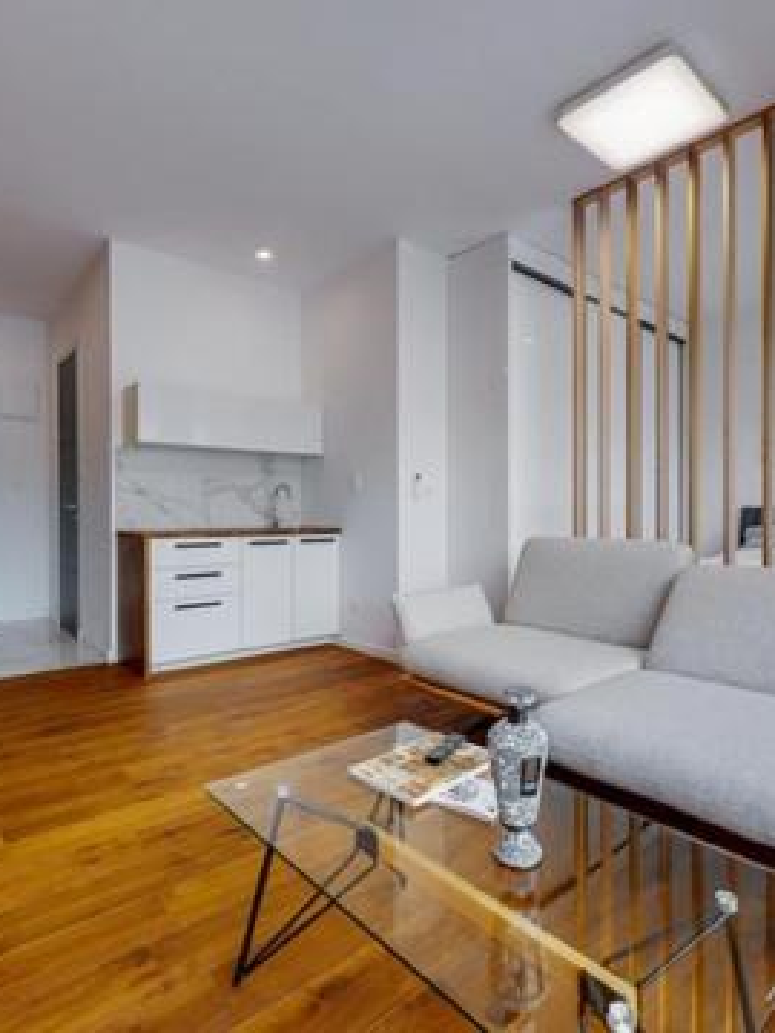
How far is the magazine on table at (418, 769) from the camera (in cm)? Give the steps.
Endpoints: (348, 773), (488, 760)
Physical span ~ 33.9 cm
Span in the image = sqrt((488 - 348)**2 + (773 - 760)**2) = 141 px
Focal length ~ 620 px
Distance = focal length * physical span / span in the image = 620 * 33.9 / 141 = 149.1 cm
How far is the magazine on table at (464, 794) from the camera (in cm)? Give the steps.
Endpoints: (433, 804), (496, 804)
Physical span ~ 13.9 cm
Span in the image = 496 - 433 = 63 px
Distance = focal length * physical span / span in the image = 620 * 13.9 / 63 = 136.8 cm
